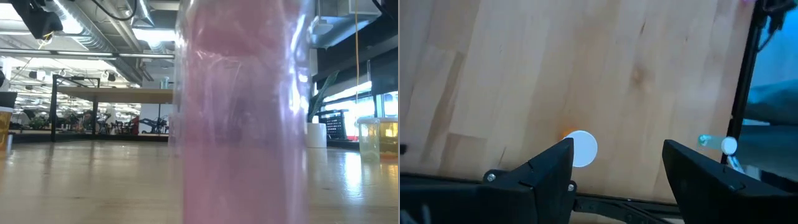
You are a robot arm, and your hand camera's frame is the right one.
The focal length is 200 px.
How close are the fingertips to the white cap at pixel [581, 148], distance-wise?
Approx. 15 centimeters.
